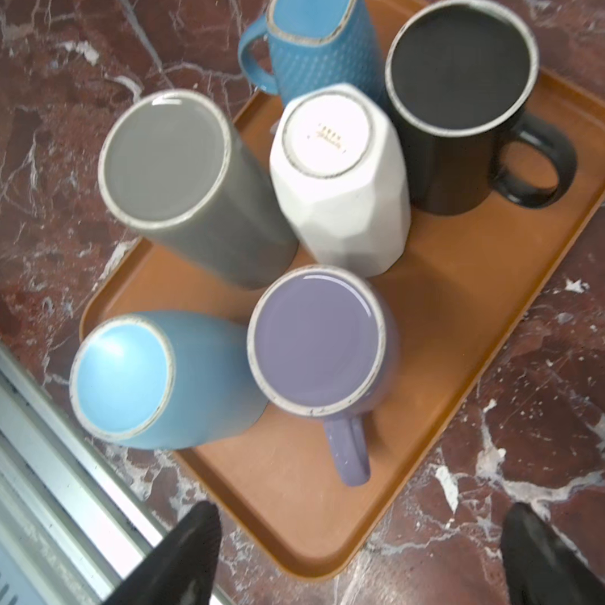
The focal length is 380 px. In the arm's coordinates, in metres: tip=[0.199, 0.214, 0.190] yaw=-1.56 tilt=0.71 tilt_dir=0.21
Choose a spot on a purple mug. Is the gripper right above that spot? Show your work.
Purple mug: at (322, 327)
Spot straight below the gripper: (393, 439)
Error right in the image: about -0.031 m
Error up in the image: about 0.060 m
Image right, in the arm's axes = (cos(yaw), sin(yaw)) = (cos(-1.56), sin(-1.56)) = (0.011, -1.000)
Image up, in the arm's axes = (-sin(yaw), cos(yaw)) = (1.000, 0.011)
Move = error right * image right + error up * image up = -0.031 * (0.011, -1.000) + 0.060 * (1.000, 0.011) = (0.060, 0.032) m
Goal = tip + move = (0.199, 0.214) + (0.060, 0.032) = (0.259, 0.246) m
Length of the move = sqrt(0.060^2 + 0.032^2) = 0.068 m
Lined up (within 0.02 m)? 0.068 >= 0.02, so no
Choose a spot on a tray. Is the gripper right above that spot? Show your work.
Tray: at (469, 274)
Spot straight below the gripper: (393, 439)
Error right in the image: about 0.058 m
Error up in the image: about 0.107 m
Image right, in the arm's axes = (cos(yaw), sin(yaw)) = (cos(-1.56), sin(-1.56)) = (0.011, -1.000)
Image up, in the arm's axes = (-sin(yaw), cos(yaw)) = (1.000, 0.011)
Move = error right * image right + error up * image up = 0.058 * (0.011, -1.000) + 0.107 * (1.000, 0.011) = (0.108, -0.057) m
Goal = tip + move = (0.199, 0.214) + (0.108, -0.057) = (0.307, 0.157) m
Length of the move = sqrt(0.108^2 + (-0.057)^2) = 0.122 m
Lined up (within 0.02 m)? 0.122 >= 0.02, so no
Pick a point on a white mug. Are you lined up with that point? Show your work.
White mug: at (337, 159)
Spot straight below the gripper: (393, 439)
Error right in the image: about -0.018 m
Error up in the image: about 0.134 m
Image right, in the arm's axes = (cos(yaw), sin(yaw)) = (cos(-1.56), sin(-1.56)) = (0.011, -1.000)
Image up, in the arm's axes = (-sin(yaw), cos(yaw)) = (1.000, 0.011)
Move = error right * image right + error up * image up = -0.018 * (0.011, -1.000) + 0.134 * (1.000, 0.011) = (0.134, 0.019) m
Goal = tip + move = (0.199, 0.214) + (0.134, 0.019) = (0.333, 0.233) m
Length of the move = sqrt(0.134^2 + 0.019^2) = 0.135 m
Lined up (within 0.02 m)? 0.135 >= 0.02, so no
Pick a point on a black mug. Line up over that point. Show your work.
Black mug: at (462, 66)
Spot straight below the gripper: (393, 439)
Error right in the image: about 0.048 m
Error up in the image: about 0.191 m
Image right, in the arm's axes = (cos(yaw), sin(yaw)) = (cos(-1.56), sin(-1.56)) = (0.011, -1.000)
Image up, in the arm's axes = (-sin(yaw), cos(yaw)) = (1.000, 0.011)
Move = error right * image right + error up * image up = 0.048 * (0.011, -1.000) + 0.191 * (1.000, 0.011) = (0.192, -0.046) m
Goal = tip + move = (0.199, 0.214) + (0.192, -0.046) = (0.391, 0.168) m
Length of the move = sqrt(0.192^2 + (-0.046)^2) = 0.197 m
Lined up before the move (within 0.02 m)? 0.197 >= 0.02, so no
